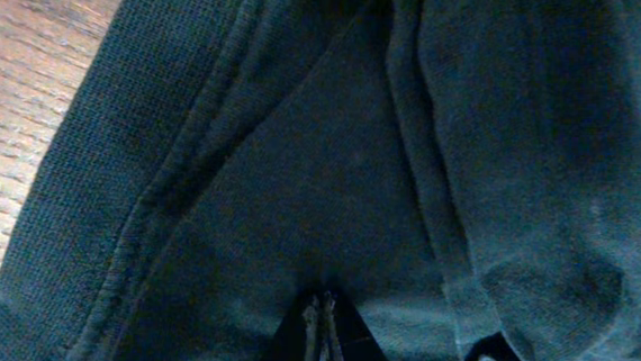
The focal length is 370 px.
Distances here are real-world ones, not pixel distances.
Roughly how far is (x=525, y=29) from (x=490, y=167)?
0.105 feet

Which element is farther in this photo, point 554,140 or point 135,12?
point 554,140

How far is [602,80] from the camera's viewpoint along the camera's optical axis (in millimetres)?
84

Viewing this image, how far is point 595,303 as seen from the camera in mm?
103

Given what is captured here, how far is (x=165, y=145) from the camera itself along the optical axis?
76 millimetres

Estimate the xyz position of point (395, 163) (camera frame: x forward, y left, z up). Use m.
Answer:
(0.087, -0.018, 0.004)

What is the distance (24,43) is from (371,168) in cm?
7.3

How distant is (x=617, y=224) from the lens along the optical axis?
95 mm

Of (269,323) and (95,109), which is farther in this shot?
(269,323)

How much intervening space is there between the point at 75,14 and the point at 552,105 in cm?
10.4

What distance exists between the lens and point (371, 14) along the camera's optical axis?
0.249ft

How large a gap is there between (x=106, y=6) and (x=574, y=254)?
125 millimetres

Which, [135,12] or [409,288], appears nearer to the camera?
[135,12]

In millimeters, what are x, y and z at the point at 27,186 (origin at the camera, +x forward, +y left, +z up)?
(77, 62, -1)

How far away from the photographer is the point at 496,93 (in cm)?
8.4

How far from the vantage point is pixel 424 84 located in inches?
3.23

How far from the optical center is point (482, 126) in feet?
0.283
